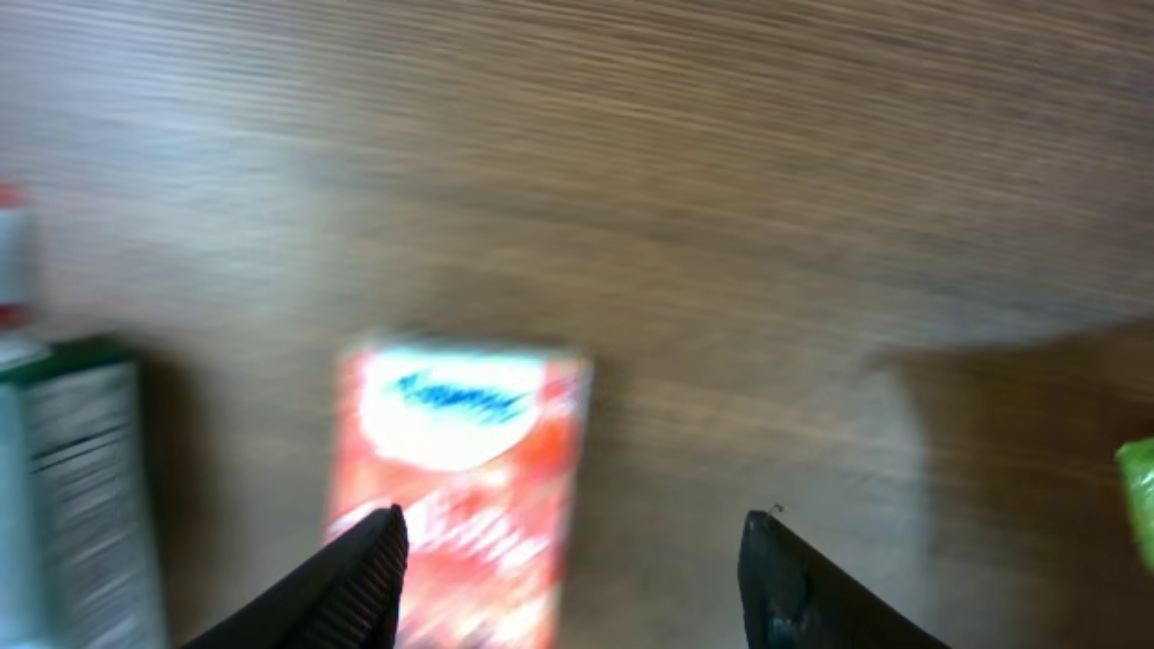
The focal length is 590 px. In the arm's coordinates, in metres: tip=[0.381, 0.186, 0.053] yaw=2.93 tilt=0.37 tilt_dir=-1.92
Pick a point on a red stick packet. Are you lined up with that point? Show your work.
Red stick packet: at (462, 415)
Spot straight below the gripper: (562, 453)
Gap right in the picture ~ -0.024 m
Gap up in the picture ~ 0.010 m
Picture right, in the arm's axes = (cos(yaw), sin(yaw)) = (cos(2.93), sin(2.93)) = (-0.978, 0.210)
Picture up, in the arm's axes = (-sin(yaw), cos(yaw)) = (-0.210, -0.978)
Move = gap right * picture right + gap up * picture up = -0.024 * (-0.978, 0.210) + 0.010 * (-0.210, -0.978) = (0.021, -0.015) m
Goal = tip + move = (0.381, 0.186) + (0.021, -0.015) = (0.402, 0.171) m
Length of the move = sqrt(0.021**2 + (-0.015)**2) = 0.026 m
Lined up (within 0.02 m)? 0.026 >= 0.02, so no
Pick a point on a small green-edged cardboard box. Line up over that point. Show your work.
Small green-edged cardboard box: at (78, 550)
Spot straight below the gripper: (562, 453)
Gap right in the picture ~ -0.117 m
Gap up in the picture ~ -0.023 m
Picture right, in the arm's axes = (cos(yaw), sin(yaw)) = (cos(2.93), sin(2.93)) = (-0.978, 0.210)
Picture up, in the arm's axes = (-sin(yaw), cos(yaw)) = (-0.210, -0.978)
Move = gap right * picture right + gap up * picture up = -0.117 * (-0.978, 0.210) + (-0.023) * (-0.210, -0.978) = (0.119, -0.002) m
Goal = tip + move = (0.381, 0.186) + (0.119, -0.002) = (0.500, 0.184) m
Length of the move = sqrt(0.119**2 + (-0.002)**2) = 0.119 m
Already lined up (within 0.02 m)? 0.119 >= 0.02, so no
